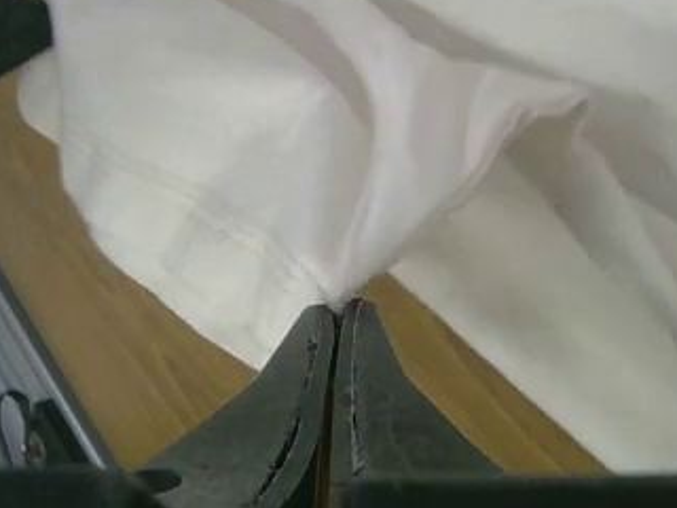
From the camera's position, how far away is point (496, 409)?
23.5 centimetres

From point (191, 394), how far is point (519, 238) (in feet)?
0.714

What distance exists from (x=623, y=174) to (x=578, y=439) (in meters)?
0.070

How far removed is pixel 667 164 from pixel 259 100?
8.9 cm

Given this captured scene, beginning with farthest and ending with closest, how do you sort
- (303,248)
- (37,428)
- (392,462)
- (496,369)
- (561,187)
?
(37,428), (496,369), (561,187), (303,248), (392,462)

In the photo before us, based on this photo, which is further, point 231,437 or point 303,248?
point 303,248

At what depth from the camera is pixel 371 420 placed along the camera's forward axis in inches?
3.63

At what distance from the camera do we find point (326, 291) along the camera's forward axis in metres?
0.147

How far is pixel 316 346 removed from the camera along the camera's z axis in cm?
12.0

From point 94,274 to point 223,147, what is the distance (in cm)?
28.7

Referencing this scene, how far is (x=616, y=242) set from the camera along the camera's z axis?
0.191m

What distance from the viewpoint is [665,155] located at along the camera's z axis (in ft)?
0.581

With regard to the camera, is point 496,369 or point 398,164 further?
point 496,369

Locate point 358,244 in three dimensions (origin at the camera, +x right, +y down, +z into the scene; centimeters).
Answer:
(0.4, -0.2, 14.9)

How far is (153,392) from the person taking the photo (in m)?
0.421

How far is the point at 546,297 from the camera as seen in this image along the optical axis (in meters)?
0.210

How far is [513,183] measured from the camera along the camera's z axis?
0.687 feet

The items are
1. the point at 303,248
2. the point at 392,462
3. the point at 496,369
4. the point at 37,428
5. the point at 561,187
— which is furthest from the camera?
the point at 37,428

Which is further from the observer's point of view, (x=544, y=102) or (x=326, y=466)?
(x=544, y=102)

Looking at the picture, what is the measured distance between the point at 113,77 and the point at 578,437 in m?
0.146

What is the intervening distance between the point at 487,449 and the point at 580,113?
0.339 ft

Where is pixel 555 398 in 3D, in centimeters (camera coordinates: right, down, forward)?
(5.6, 3.7, 21.5)

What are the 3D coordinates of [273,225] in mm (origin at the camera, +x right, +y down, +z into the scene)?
(-13, -6, 174)
